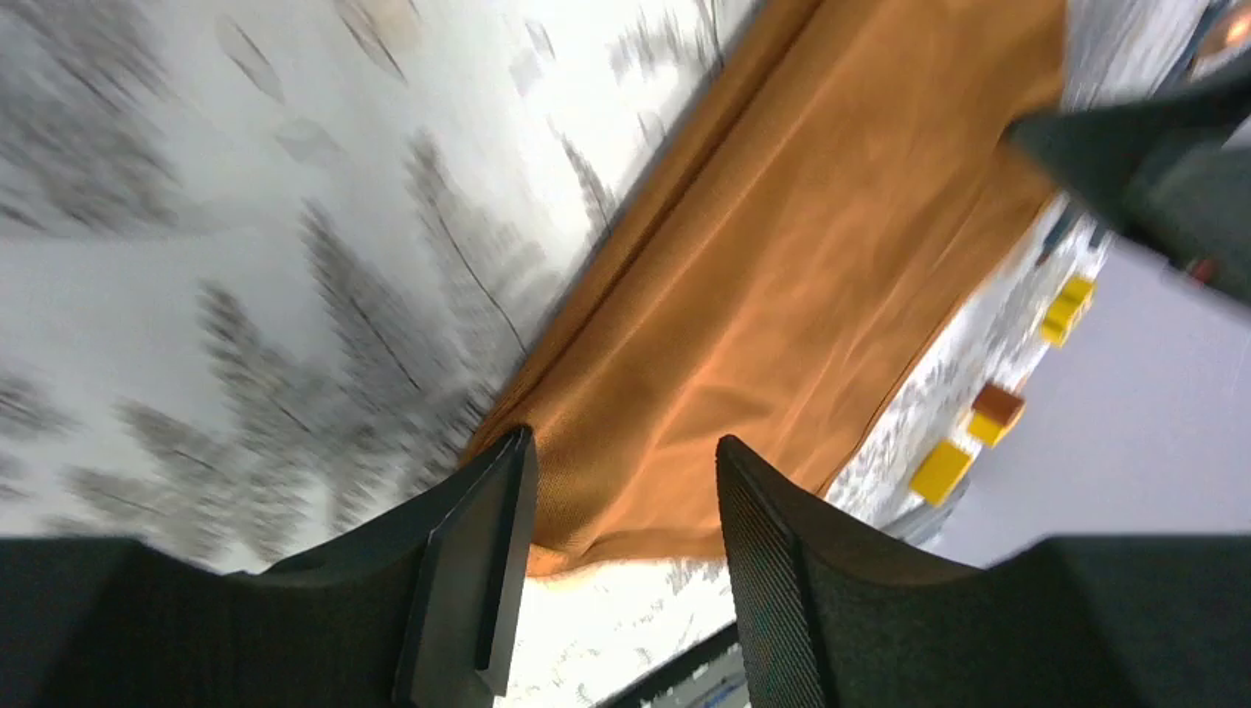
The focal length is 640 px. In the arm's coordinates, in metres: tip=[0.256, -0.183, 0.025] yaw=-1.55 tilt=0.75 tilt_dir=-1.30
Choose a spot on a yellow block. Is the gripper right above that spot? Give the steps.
Yellow block: pixel (944, 468)
Going straight down, the gripper lands at: (579, 406)
Gap right in the image ≈ 0.346 m
Gap up in the image ≈ -0.285 m
Image right, in the arm's axes = (cos(yaw), sin(yaw)) = (cos(-1.55), sin(-1.55)) = (0.021, -1.000)
Image up, in the arm's axes = (-sin(yaw), cos(yaw)) = (1.000, 0.021)
Move = gap right * image right + gap up * image up = 0.346 * (0.021, -1.000) + (-0.285) * (1.000, 0.021) = (-0.278, -0.352) m
Target = tip + move = (0.256, -0.183) + (-0.278, -0.352) = (-0.022, -0.535) m
Distance to move = sqrt((-0.278)^2 + (-0.352)^2) = 0.449 m
Lined up (within 0.02 m)? 0.449 >= 0.02, so no
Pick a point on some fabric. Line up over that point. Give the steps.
Fabric: pixel (831, 213)
Going straight down, the gripper lands at: (579, 406)
Gap right in the image ≈ 0.095 m
Gap up in the image ≈ 0.021 m
Image right, in the arm's axes = (cos(yaw), sin(yaw)) = (cos(-1.55), sin(-1.55)) = (0.021, -1.000)
Image up, in the arm's axes = (-sin(yaw), cos(yaw)) = (1.000, 0.021)
Move = gap right * image right + gap up * image up = 0.095 * (0.021, -1.000) + 0.021 * (1.000, 0.021) = (0.023, -0.095) m
Target = tip + move = (0.256, -0.183) + (0.023, -0.095) = (0.279, -0.278) m
Distance to move = sqrt(0.023^2 + (-0.095)^2) = 0.098 m
Lined up already (within 0.02 m)? 0.098 >= 0.02, so no
